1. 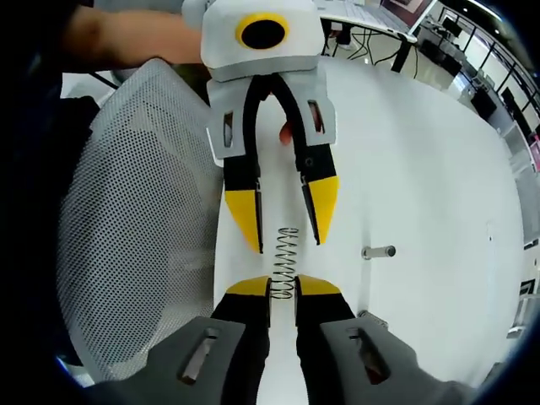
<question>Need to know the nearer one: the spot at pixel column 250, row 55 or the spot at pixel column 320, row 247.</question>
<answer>the spot at pixel column 250, row 55</answer>
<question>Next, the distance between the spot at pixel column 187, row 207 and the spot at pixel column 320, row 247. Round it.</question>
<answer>0.17 m</answer>
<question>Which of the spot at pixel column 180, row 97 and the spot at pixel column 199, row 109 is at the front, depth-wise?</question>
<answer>the spot at pixel column 180, row 97</answer>
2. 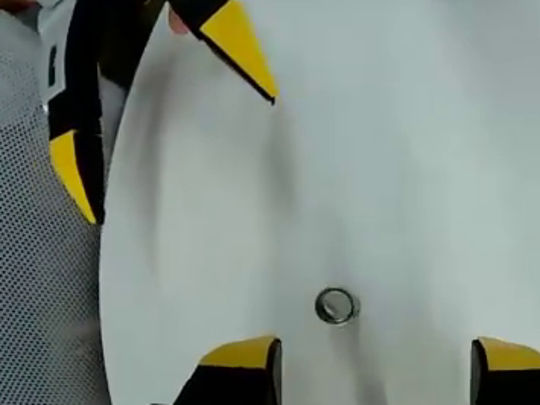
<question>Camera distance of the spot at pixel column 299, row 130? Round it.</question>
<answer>0.21 m</answer>
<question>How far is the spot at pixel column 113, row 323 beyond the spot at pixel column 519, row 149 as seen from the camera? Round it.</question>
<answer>0.04 m</answer>
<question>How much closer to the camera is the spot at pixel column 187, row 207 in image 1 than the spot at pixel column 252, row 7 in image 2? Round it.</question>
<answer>0.07 m</answer>
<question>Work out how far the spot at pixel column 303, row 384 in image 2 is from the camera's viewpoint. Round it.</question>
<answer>0.16 m</answer>
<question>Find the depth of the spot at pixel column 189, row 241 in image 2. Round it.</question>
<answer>0.21 m</answer>
